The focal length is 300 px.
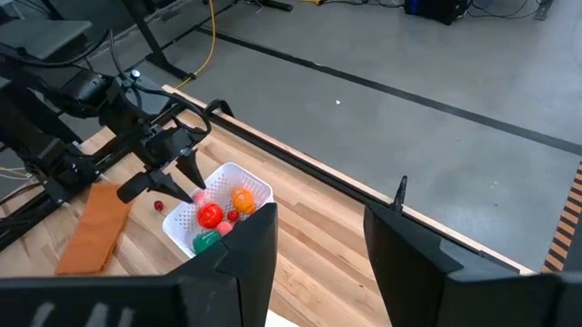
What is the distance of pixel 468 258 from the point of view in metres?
0.064

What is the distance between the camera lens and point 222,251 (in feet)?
0.225

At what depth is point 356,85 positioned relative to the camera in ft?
7.379

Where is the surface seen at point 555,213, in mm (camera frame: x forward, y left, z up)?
(1433, -1264, -242)

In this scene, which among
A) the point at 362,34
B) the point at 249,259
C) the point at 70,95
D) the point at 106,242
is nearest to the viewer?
the point at 249,259

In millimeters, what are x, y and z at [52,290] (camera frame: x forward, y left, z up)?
(35, 29, -15)

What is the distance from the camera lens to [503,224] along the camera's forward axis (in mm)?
1439

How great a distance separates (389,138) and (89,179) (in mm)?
1598

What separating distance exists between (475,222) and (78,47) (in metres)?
1.920

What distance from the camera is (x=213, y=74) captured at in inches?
103.59

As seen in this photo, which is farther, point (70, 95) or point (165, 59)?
point (165, 59)

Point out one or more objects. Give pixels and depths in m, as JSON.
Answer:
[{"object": "red ball", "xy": [209, 215], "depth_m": 0.614}]

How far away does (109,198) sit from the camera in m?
0.732

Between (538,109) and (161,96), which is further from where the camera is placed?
(538,109)

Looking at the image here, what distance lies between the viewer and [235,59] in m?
2.735

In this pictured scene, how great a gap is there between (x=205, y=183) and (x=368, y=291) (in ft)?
1.260

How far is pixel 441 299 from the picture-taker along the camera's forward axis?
59 millimetres

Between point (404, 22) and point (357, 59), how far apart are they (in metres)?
0.696
